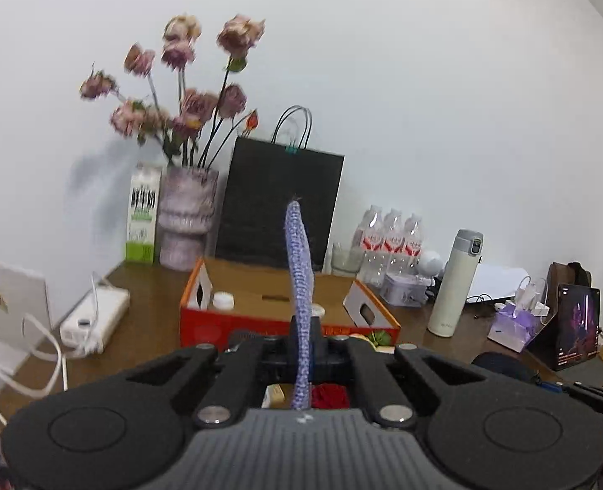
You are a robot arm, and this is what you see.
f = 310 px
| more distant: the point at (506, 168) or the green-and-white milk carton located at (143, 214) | point at (506, 168) |
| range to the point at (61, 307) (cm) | 77.0 |
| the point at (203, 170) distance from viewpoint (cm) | 64.5 |
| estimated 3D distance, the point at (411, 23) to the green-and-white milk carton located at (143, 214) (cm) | 92.5 |
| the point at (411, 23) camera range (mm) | 726 |
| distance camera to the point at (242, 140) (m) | 0.662 |
